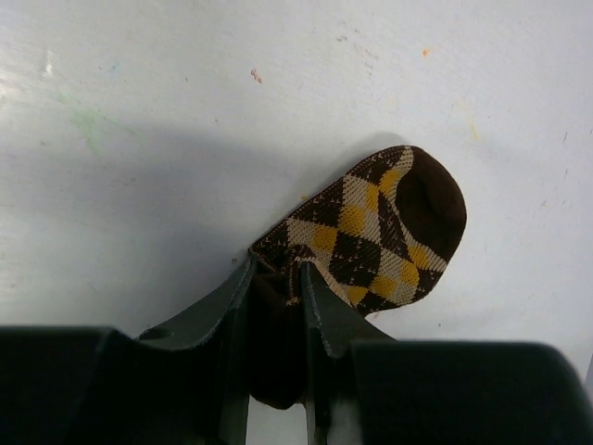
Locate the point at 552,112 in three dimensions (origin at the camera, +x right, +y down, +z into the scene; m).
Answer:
(0.214, -0.093, 0.298)

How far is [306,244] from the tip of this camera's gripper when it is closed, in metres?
0.019

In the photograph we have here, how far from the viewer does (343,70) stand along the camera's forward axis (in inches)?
6.56

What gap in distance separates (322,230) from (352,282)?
1.24 inches

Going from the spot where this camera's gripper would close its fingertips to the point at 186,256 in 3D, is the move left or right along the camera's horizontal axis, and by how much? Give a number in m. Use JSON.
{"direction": "left", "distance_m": 0.036}

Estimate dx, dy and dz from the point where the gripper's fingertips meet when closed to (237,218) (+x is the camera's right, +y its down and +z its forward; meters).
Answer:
(-0.018, -0.020, 0.001)

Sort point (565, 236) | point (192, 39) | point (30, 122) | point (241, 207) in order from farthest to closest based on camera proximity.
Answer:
1. point (565, 236)
2. point (241, 207)
3. point (192, 39)
4. point (30, 122)

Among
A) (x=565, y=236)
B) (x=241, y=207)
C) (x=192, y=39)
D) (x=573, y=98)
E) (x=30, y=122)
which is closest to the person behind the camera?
(x=30, y=122)

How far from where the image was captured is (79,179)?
0.379 ft

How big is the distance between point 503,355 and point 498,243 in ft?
0.967

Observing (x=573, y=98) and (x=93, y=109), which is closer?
(x=93, y=109)

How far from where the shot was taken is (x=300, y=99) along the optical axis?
0.157 meters

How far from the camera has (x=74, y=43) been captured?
10.8 centimetres

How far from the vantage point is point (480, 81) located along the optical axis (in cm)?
23.1

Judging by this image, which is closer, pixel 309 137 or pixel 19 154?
pixel 19 154

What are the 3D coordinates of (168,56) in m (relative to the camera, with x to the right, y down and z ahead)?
(-0.043, -0.058, 0.123)

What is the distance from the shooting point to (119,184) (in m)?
0.122

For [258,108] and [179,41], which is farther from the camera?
[258,108]

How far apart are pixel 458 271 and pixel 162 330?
235 millimetres

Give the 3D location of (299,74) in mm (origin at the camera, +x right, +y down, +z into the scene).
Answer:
(2, -64, 154)

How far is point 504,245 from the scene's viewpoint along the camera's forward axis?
0.295 meters

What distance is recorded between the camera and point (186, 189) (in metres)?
0.136

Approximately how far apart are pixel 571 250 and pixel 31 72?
47.8 centimetres

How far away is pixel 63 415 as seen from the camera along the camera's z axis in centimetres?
3.0

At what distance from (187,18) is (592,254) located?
515 millimetres

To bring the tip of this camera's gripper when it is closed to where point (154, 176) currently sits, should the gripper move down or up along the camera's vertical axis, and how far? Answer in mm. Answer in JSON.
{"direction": "up", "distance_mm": 35}

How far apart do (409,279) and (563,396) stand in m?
0.156
